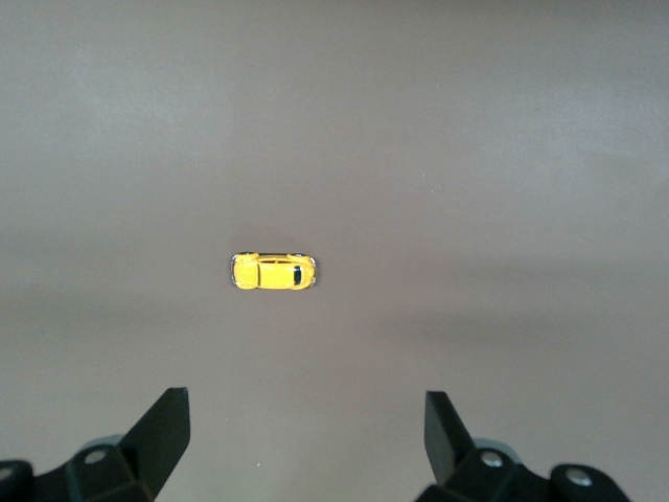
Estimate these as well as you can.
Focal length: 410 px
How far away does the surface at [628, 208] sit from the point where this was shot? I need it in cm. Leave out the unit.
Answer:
52.8
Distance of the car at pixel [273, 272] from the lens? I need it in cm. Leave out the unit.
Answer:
51.0
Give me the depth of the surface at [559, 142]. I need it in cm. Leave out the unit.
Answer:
51.0
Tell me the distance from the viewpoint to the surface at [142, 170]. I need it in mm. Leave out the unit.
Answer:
515
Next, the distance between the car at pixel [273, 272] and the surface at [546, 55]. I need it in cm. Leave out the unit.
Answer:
42.8
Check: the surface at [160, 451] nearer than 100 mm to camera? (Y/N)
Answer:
N
